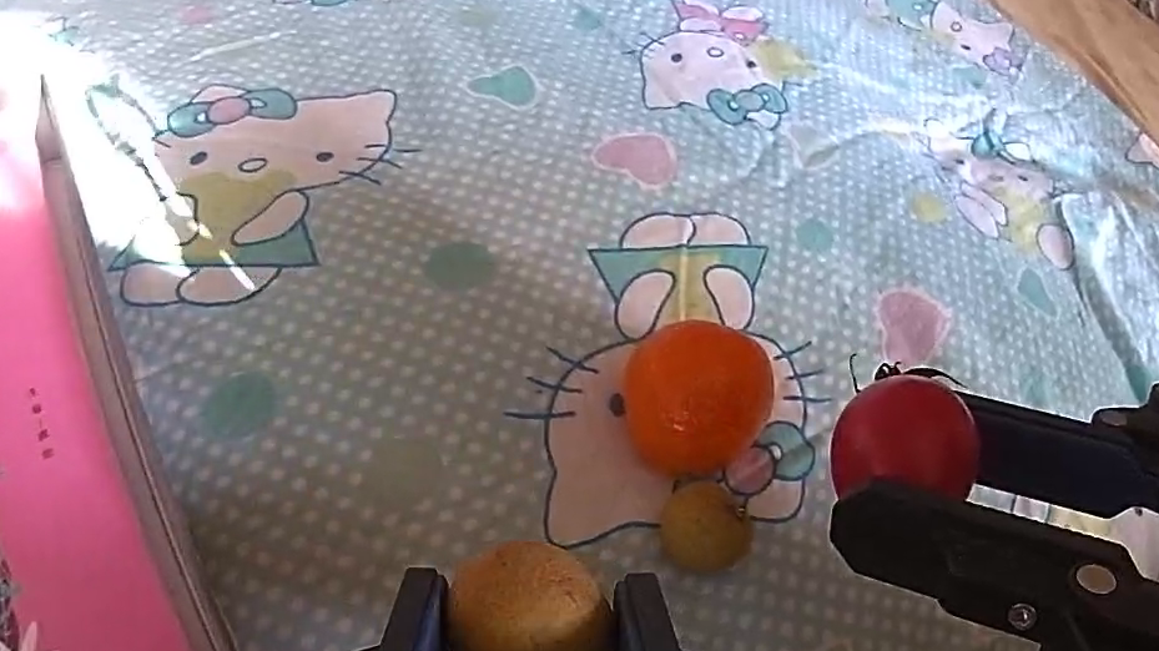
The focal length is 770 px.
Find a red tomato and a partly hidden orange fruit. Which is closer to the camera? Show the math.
Red tomato: at (903, 427), depth ~ 12.7 cm
Partly hidden orange fruit: at (695, 382), depth ~ 19.2 cm
Depths: 12.7 < 19.2
Closer to the camera: red tomato
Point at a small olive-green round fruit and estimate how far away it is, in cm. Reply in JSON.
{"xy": [529, 624], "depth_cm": 10.6}
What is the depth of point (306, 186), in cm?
23.8
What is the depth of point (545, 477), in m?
0.20
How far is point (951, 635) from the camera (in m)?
0.18
